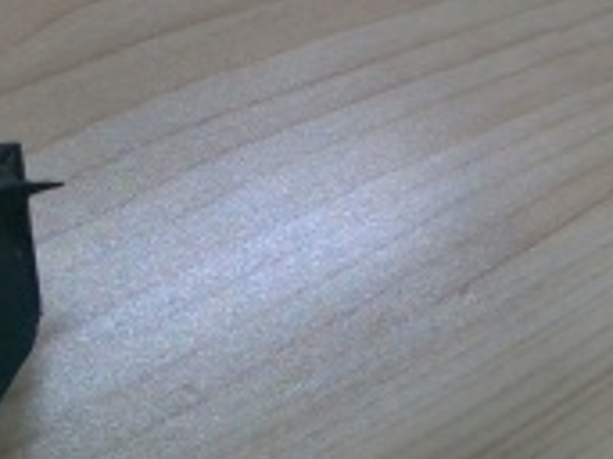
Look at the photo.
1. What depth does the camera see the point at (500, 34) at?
Approximately 0.163 metres.
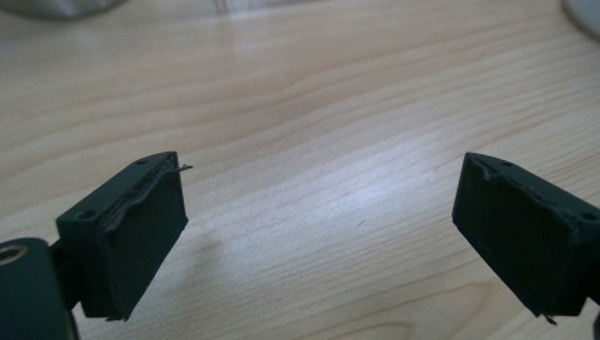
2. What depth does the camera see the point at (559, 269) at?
Approximately 0.063 metres.
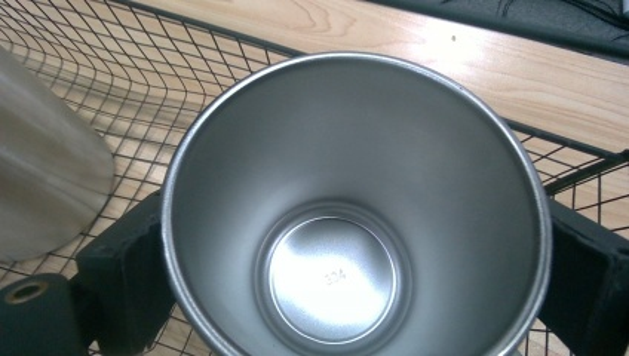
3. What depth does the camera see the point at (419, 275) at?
Approximately 0.098 metres.
